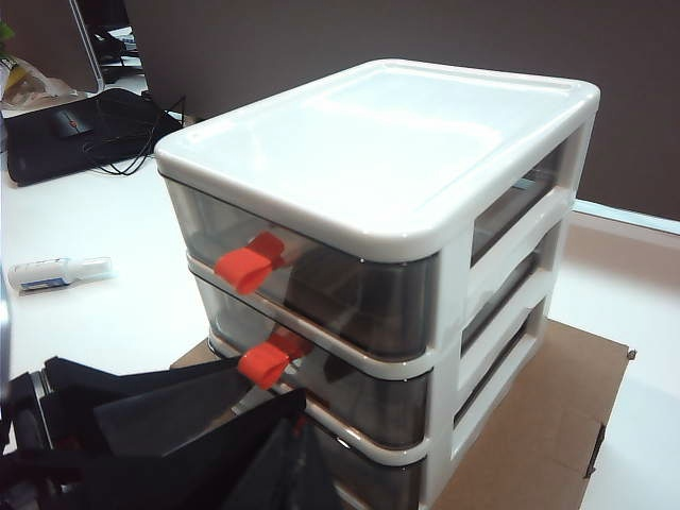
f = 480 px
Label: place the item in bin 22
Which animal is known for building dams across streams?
The beaver
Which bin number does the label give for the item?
22
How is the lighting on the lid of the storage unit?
Bright, with glare
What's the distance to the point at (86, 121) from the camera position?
roughly 91.3 cm
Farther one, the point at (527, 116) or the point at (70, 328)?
the point at (70, 328)
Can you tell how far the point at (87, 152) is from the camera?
roughly 83.0 cm
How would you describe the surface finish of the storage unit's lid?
Smooth and glossy
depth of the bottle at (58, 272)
roughly 53.8 cm
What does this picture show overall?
A white storage unit with see-through drawers and red pull tabs stands on brown cardboard on a white table, with a black gripper in front of it.
